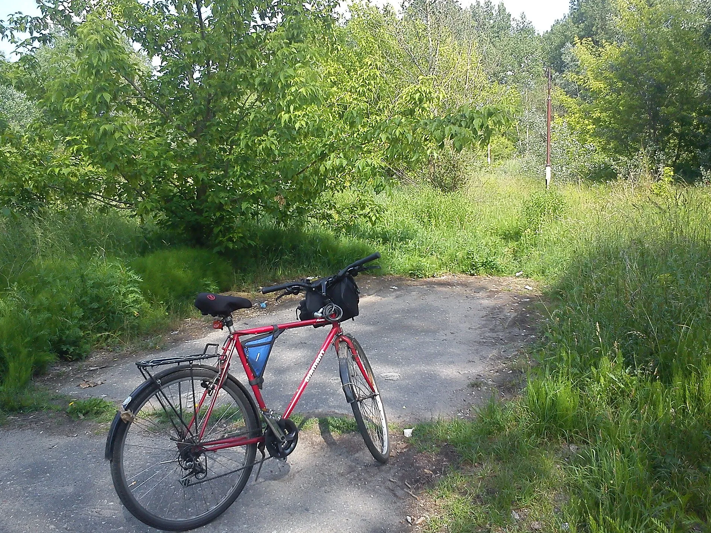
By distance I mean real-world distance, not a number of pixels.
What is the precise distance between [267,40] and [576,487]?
6611 mm

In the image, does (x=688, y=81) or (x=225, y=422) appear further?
(x=688, y=81)

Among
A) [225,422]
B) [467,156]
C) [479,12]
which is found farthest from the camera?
[479,12]

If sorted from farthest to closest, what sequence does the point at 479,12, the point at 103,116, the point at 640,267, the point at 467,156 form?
the point at 479,12
the point at 467,156
the point at 103,116
the point at 640,267

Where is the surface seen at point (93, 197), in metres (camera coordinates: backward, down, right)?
(-8.30, -0.96, -3.65)

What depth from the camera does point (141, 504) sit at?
3025 millimetres

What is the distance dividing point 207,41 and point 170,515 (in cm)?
637

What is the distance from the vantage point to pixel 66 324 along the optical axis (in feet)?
19.5

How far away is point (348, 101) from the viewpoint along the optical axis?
938cm

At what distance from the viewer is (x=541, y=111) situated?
38928 mm

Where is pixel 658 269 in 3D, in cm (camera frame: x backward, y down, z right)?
(-515, 3, 259)

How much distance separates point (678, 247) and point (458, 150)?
2.61 metres

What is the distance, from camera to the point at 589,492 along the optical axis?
3212mm

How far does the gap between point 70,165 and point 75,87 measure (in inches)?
39.1

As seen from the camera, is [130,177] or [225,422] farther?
[130,177]

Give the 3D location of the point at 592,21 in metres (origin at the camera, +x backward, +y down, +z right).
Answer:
(-72.50, -29.60, 28.63)

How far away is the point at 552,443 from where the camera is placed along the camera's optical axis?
386 centimetres

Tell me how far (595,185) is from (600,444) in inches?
551

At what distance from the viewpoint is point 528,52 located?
65568mm

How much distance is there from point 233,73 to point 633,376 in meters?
6.11

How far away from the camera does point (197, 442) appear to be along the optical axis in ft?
10.3

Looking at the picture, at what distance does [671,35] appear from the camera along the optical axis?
61.4ft

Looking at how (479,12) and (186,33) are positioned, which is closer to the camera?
(186,33)
